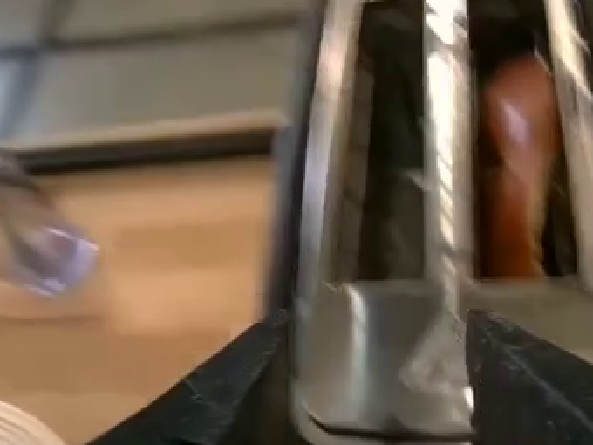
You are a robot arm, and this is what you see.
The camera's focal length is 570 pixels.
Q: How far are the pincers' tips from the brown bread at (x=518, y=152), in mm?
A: Measured from the fingertips, the brown bread at (x=518, y=152) is 111 mm away.
